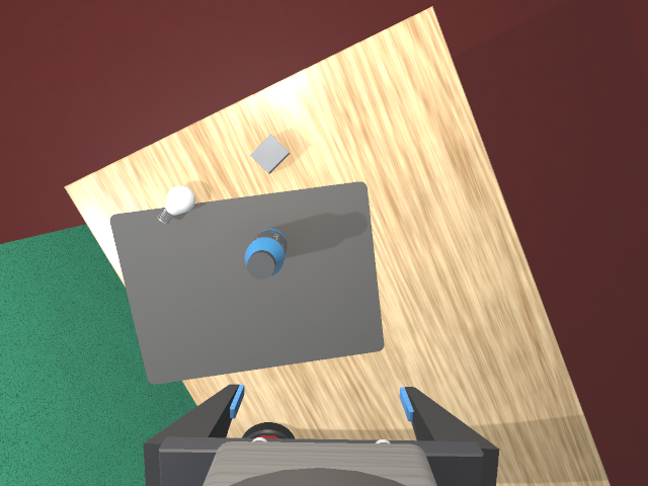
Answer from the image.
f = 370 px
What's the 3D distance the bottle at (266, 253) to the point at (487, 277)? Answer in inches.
13.5
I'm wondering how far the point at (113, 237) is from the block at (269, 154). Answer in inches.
9.7
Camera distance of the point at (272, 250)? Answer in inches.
16.8
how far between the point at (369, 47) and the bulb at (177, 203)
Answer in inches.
12.6
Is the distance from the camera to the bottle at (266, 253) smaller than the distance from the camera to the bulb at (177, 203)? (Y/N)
Y
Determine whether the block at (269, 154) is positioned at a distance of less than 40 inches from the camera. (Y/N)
Y
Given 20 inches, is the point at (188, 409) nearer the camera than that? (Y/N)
N
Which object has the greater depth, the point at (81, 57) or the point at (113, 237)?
point at (81, 57)
